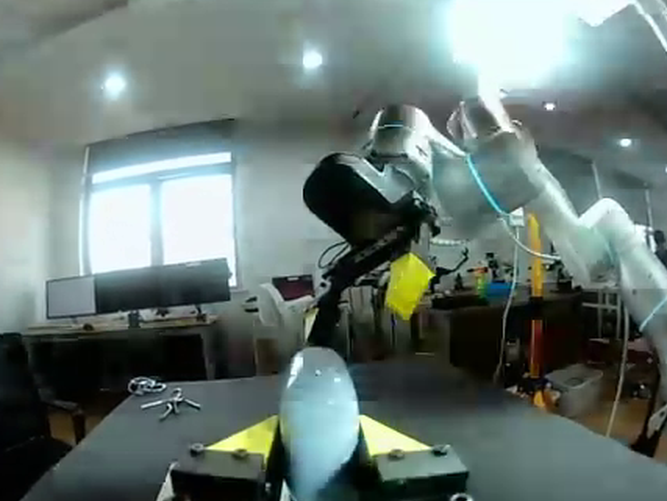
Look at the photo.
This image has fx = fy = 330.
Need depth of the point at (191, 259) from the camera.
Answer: It's 2.685 m away.
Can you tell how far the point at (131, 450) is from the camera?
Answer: I'd estimate 0.318 m.
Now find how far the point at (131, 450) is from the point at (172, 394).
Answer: About 0.221 m.
